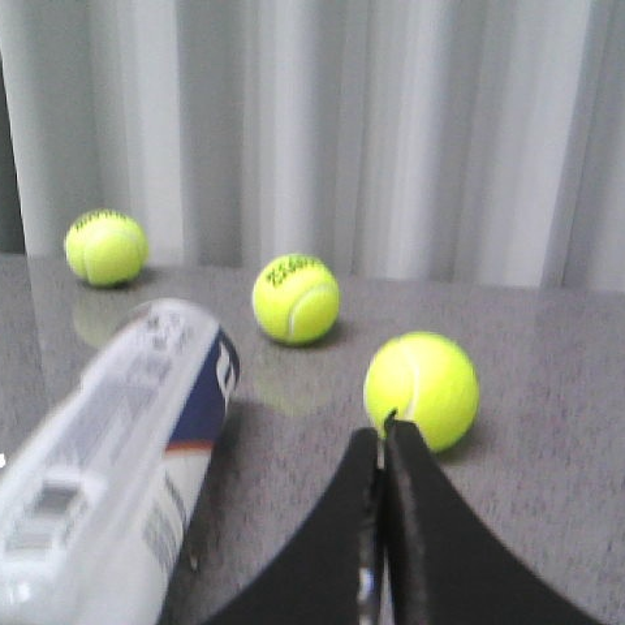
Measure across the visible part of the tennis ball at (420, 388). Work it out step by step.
Real size ≈ 6.6 cm
Edge pixels: (367, 372), (476, 405)
Size in the image = sqrt((476 - 367)^2 + (405 - 372)^2) = 114 px
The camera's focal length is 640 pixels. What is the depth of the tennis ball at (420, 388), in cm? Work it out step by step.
Distance = focal length * real size / size in the image = 640 * 6.6 / 114 = 37.1 cm
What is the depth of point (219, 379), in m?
0.340
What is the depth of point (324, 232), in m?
0.689
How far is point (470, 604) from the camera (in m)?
0.063
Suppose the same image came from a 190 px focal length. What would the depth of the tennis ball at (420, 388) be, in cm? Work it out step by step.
Distance = focal length * real size / size in the image = 190 * 6.6 / 114 = 11.0 cm
